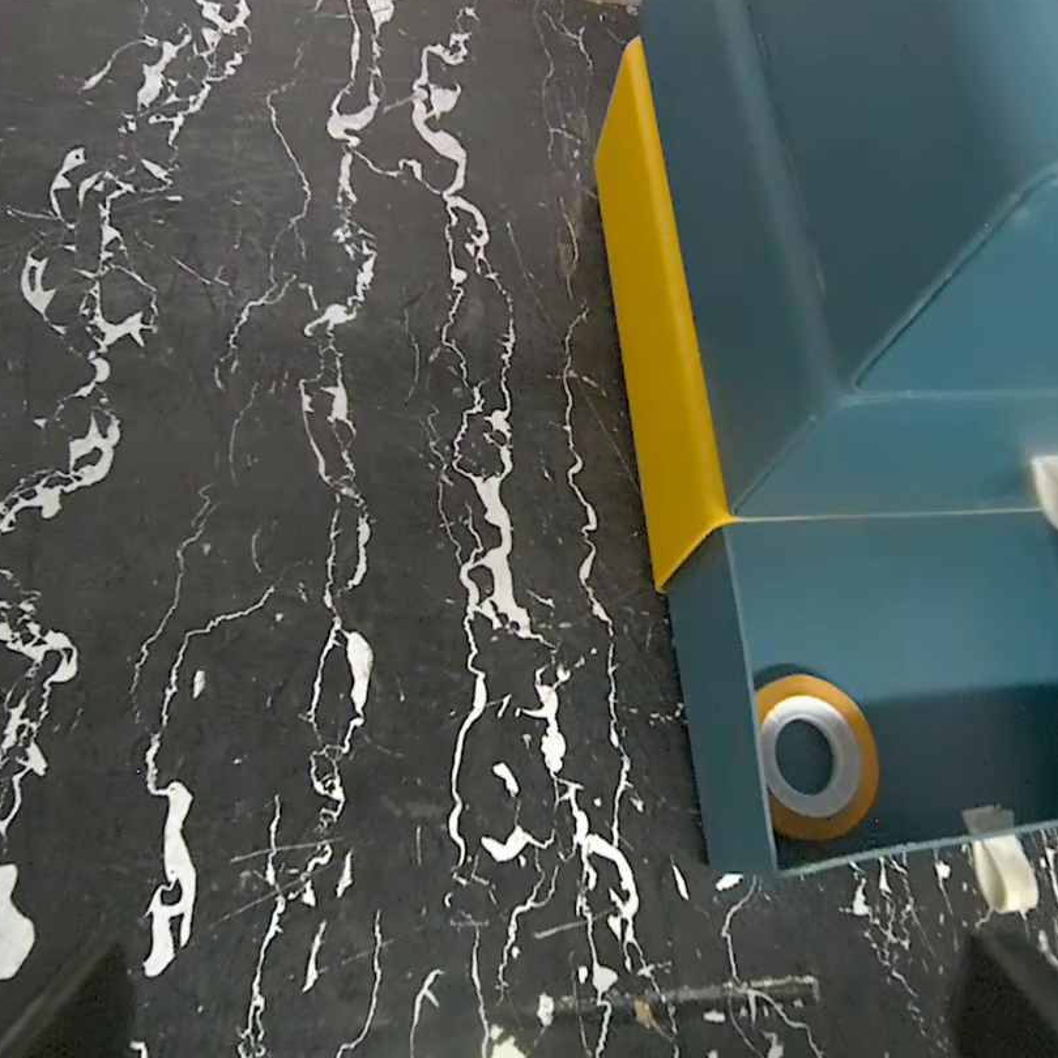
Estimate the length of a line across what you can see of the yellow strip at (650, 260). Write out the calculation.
Physical span ~ 19.5 cm
Edges: (621, 65), (694, 549)
Span in the image = sqrt((694 - 621)**2 + (549 - 65)**2) = 489 px
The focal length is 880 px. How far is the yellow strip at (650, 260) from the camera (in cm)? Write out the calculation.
Depth = focal length * physical span / span in the image = 880 * 19.5 / 489 = 35.1 cm
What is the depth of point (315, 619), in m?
0.32
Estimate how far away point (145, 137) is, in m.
0.38
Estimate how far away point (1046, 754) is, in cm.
34.7
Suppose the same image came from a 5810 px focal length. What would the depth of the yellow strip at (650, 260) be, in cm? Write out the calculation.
Depth = focal length * physical span / span in the image = 5810 * 19.5 / 489 = 231.7 cm
